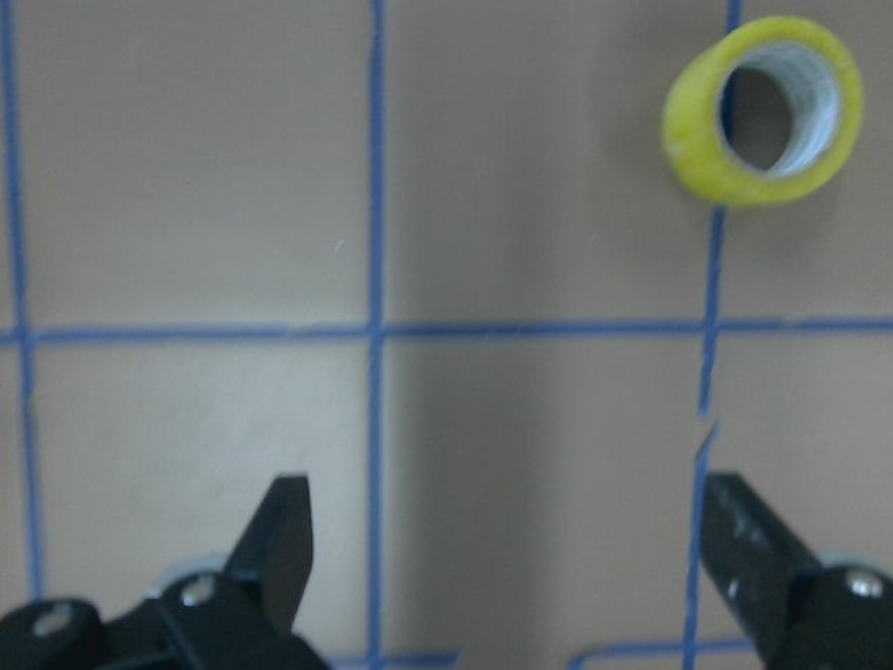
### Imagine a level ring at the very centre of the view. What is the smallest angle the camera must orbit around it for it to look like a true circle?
7 deg

